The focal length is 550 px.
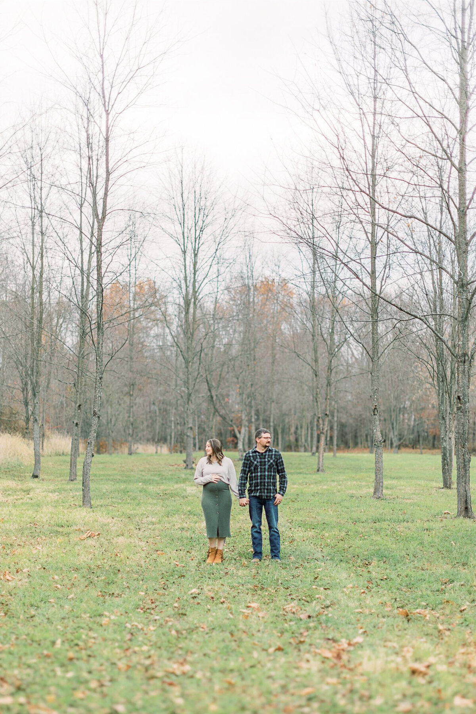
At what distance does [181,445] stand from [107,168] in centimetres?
3756

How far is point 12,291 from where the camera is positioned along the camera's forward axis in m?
18.9

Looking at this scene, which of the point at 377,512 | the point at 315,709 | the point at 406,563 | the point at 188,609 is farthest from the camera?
the point at 377,512

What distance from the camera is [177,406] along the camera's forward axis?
45.0 m

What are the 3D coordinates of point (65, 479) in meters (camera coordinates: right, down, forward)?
(-5.59, 3.96, 17.97)

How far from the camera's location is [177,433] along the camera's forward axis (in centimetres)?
5341

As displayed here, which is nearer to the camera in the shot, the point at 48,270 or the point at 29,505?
the point at 29,505

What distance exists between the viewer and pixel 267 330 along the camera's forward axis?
33.9 m

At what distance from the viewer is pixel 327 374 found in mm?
23531

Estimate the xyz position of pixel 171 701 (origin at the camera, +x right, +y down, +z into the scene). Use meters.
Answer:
(-0.45, 2.31, 3.71)

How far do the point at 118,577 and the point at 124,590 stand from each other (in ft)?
1.76

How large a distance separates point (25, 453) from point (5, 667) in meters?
20.6

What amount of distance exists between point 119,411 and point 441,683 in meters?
39.7

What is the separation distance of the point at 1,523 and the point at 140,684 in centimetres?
713

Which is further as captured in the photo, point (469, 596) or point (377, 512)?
point (377, 512)

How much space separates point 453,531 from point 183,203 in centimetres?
1953

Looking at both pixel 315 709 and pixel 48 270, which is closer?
pixel 315 709

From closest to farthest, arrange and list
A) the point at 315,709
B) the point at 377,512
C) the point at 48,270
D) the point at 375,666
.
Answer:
the point at 315,709
the point at 375,666
the point at 377,512
the point at 48,270

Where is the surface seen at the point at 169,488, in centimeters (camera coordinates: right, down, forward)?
(-206, 395, 1666)

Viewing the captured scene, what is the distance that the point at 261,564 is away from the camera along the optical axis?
776cm

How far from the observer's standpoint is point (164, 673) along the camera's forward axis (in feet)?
13.8

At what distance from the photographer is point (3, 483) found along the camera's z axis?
16.0 meters

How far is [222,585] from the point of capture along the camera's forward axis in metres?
6.77
